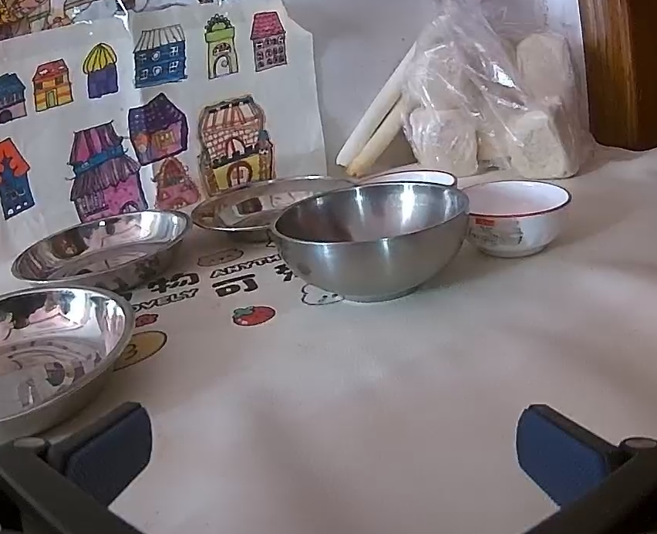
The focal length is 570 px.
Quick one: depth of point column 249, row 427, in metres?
approx. 0.248 metres
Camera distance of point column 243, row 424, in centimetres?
approx. 25.1 centimetres
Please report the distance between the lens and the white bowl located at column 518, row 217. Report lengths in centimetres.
approx. 35.1 centimetres
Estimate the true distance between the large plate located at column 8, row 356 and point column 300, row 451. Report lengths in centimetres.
approx. 21.3 centimetres
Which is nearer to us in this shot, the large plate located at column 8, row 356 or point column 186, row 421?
point column 186, row 421
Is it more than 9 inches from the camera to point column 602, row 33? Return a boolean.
true
